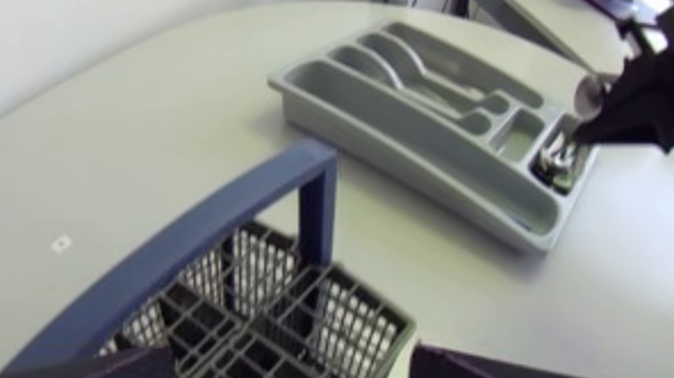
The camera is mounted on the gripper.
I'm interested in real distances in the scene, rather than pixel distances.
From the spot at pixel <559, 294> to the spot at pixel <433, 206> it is 16 centimeters.
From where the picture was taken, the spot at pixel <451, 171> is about 58 centimeters away.
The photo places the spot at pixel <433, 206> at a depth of 54 centimeters.
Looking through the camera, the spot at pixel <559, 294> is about 46 centimeters away.
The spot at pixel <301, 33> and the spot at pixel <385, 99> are 29 centimeters apart.
